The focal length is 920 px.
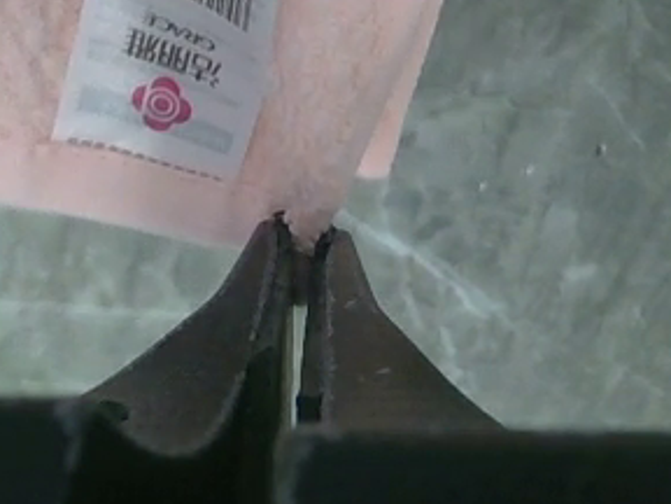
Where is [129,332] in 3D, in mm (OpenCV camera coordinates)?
(-45, 17, 203)

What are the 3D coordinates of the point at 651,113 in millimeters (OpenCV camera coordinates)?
(66, -29, 188)

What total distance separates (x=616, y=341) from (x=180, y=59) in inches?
5.58

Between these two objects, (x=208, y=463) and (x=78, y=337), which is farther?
(x=78, y=337)

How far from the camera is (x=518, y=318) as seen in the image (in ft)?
0.73

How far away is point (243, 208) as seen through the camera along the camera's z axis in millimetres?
166

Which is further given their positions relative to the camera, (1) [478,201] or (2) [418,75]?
(1) [478,201]

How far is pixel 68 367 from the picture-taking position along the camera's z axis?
207 mm

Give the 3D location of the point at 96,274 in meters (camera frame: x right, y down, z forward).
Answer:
(-0.049, 0.004, 0.191)

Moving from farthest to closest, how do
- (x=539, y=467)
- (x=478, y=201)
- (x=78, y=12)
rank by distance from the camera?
(x=478, y=201) → (x=78, y=12) → (x=539, y=467)

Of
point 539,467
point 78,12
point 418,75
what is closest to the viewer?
point 539,467

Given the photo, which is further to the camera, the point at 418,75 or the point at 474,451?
the point at 418,75

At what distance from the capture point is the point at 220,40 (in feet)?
0.47

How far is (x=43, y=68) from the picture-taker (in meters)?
0.14

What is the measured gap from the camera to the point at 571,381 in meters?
0.24

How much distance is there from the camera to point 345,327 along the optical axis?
101 mm

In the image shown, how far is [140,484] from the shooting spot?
0.04 m

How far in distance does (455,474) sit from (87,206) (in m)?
0.13

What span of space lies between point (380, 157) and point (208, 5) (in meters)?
0.06

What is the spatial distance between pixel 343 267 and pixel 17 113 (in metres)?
0.06

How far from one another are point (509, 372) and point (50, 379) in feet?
0.36

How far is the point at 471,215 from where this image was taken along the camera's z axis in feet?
0.65

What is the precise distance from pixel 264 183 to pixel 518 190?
0.199ft
